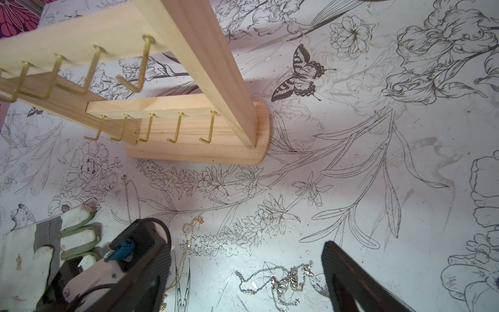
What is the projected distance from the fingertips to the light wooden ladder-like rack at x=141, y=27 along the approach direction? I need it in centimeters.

About 5 cm along the axis.

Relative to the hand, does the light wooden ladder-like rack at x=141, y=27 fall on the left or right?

Left, that's it.

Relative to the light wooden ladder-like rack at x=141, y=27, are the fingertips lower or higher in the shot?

In the shot, the fingertips appear lower than the light wooden ladder-like rack at x=141, y=27.

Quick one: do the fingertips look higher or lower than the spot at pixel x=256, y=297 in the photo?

In the photo, the fingertips appear higher than the spot at pixel x=256, y=297.

